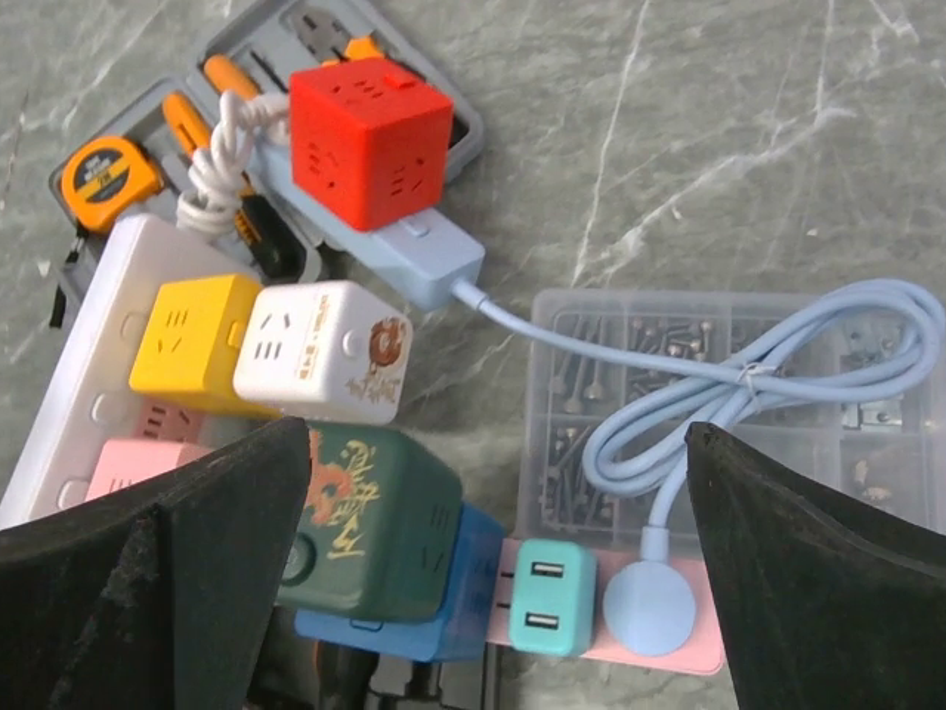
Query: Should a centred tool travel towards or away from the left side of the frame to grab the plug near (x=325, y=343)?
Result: towards
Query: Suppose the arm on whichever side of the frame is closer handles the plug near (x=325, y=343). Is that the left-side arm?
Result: yes
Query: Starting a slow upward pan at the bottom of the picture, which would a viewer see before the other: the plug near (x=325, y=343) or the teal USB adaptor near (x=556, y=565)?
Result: the teal USB adaptor
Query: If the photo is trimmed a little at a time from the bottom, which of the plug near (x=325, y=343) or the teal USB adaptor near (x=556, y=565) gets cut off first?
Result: the teal USB adaptor
